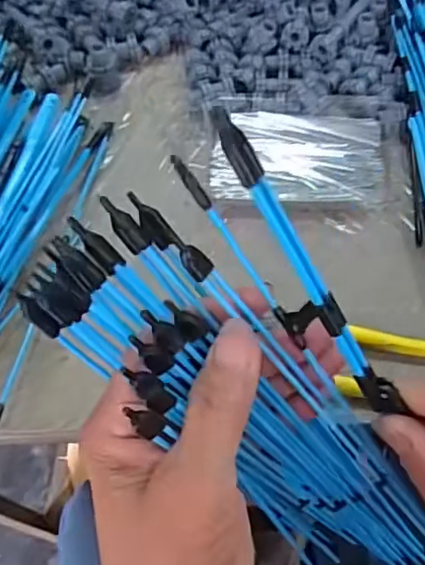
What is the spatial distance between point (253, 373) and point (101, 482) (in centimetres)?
6.3

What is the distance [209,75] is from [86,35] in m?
0.120

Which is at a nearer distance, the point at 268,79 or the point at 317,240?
the point at 317,240

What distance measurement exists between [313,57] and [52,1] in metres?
0.238

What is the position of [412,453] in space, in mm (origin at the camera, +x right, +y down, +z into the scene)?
(74, 63, 206)

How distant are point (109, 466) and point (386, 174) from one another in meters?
0.320

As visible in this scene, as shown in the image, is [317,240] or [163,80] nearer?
[317,240]

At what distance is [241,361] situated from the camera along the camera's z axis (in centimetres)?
19.3

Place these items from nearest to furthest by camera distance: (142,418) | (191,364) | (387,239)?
(142,418) → (191,364) → (387,239)

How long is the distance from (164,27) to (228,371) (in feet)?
1.355

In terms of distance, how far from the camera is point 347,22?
49.4 cm

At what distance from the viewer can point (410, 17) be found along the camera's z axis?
47.0 cm

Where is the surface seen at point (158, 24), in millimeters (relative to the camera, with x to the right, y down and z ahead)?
(-46, -222, 525)

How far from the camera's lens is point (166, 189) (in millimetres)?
450

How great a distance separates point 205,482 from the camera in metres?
0.179

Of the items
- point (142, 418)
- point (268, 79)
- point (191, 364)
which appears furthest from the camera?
point (268, 79)

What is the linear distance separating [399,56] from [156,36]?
0.206 meters

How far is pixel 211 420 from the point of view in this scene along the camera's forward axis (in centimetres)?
18.5

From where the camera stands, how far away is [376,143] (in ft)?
1.466

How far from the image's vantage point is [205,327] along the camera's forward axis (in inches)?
7.93

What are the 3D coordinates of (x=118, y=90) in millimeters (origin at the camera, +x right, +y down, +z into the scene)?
(-78, -161, 507)

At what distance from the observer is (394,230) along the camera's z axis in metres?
0.420
